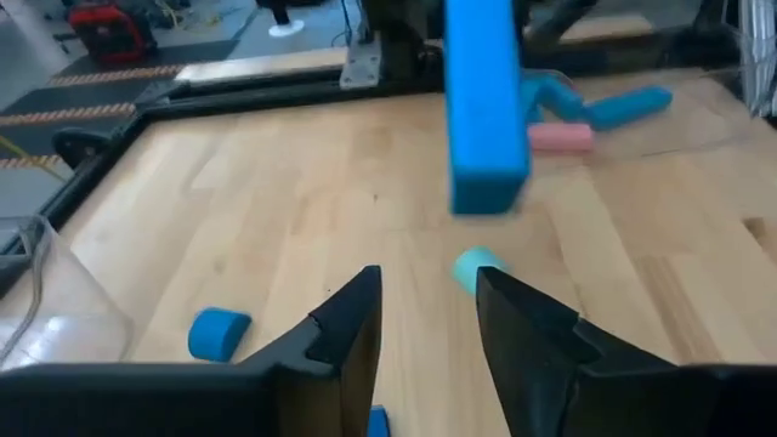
Q1. To approach the small cyan block @ column 220, row 325 from the side facing the blue bar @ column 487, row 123, do I come in from the left or right, in the camera view?
A1. right

Q2. To line the small cyan block @ column 220, row 325 up horizontally with the blue bar in the image, which way should it not slide, left or right?
A2. left

Q3. If a horizontal line sweeps down the photo from its top edge, which would it touch first, the blue bar or the small cyan block @ column 220, row 325?
A3. the blue bar

Q4. By the rule that equal-sized things look smaller with distance, which of two equal-sized objects at these positions would seem largest, the small cyan block @ column 220, row 325 or the blue bar?
A4. the blue bar

